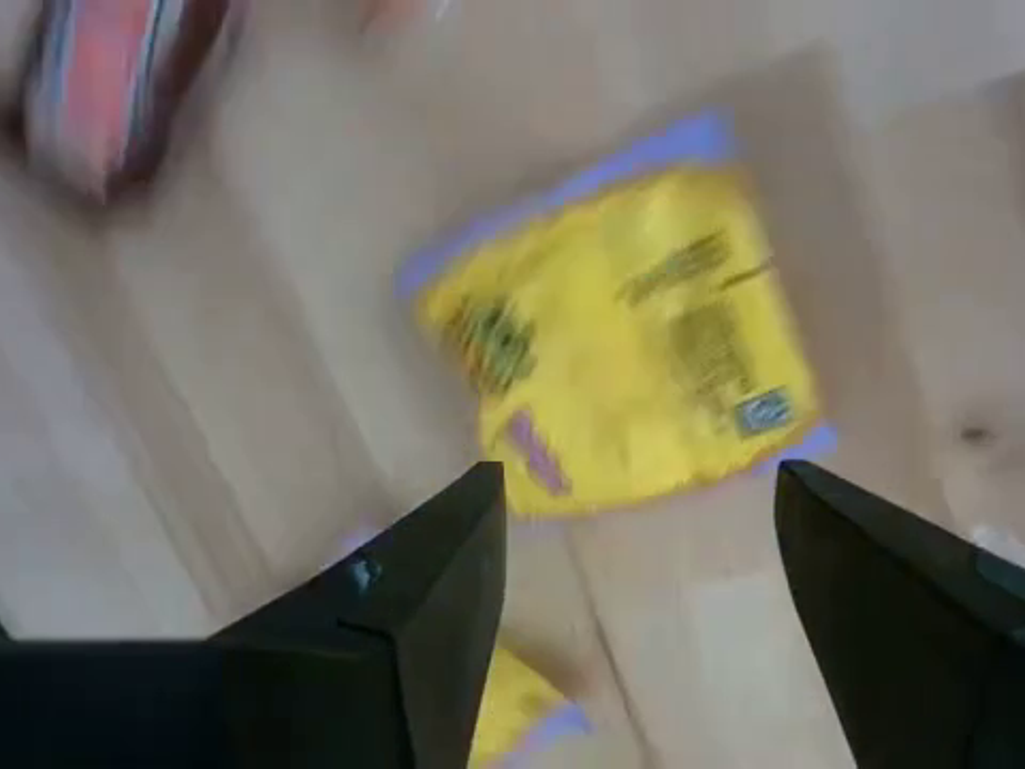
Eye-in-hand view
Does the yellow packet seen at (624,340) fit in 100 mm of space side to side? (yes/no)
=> Yes.
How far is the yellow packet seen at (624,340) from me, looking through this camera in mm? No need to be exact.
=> Depth: 156 mm.
